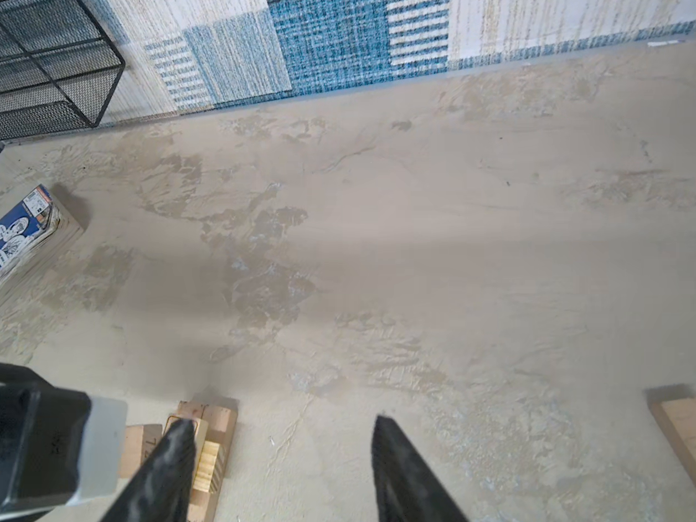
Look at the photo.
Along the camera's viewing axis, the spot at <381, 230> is thirty-eight centimetres out.
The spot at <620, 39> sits forty-six centimetres from the camera.
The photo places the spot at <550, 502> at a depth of twenty-six centimetres.
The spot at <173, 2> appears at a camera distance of forty-three centimetres.
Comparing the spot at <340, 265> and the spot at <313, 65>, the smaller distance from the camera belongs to the spot at <340, 265>.
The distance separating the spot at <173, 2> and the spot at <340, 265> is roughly thirty-nine centimetres.
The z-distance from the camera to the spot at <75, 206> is forty-eight centimetres.
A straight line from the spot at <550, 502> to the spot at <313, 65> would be forty-eight centimetres long.
